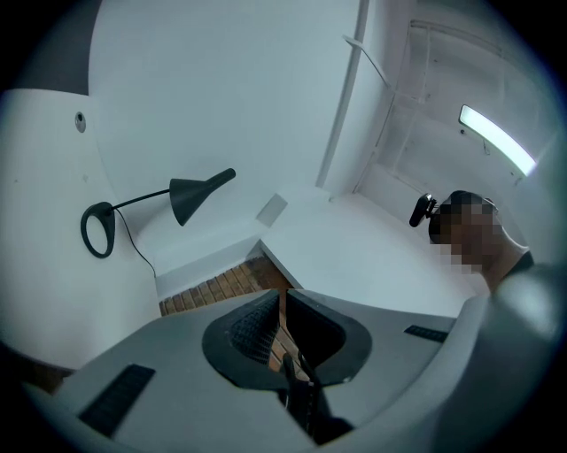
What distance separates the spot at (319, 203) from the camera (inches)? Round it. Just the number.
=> 43
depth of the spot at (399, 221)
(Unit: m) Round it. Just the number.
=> 1.32
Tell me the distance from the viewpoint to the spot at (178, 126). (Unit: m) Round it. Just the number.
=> 0.34
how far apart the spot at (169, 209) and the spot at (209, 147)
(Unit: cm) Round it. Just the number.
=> 33
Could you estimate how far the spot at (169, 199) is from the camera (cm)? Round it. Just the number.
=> 47
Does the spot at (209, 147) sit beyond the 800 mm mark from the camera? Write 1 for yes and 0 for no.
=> 0
